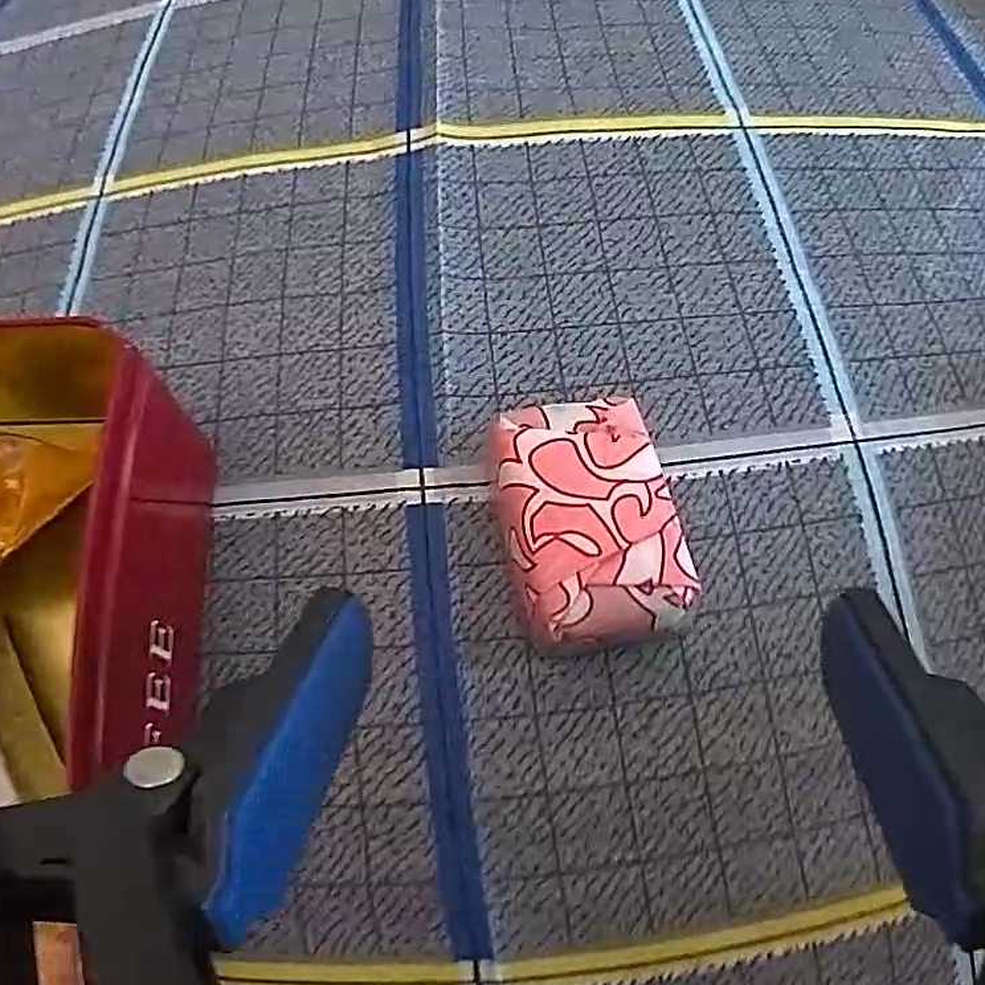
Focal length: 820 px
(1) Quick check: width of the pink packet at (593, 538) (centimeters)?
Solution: 3.5
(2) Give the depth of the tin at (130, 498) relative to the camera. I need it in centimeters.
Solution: 13.2
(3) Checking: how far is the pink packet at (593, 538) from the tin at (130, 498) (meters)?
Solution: 0.088
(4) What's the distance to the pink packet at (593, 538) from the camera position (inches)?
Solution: 5.9
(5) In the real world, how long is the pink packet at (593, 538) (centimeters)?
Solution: 5.0
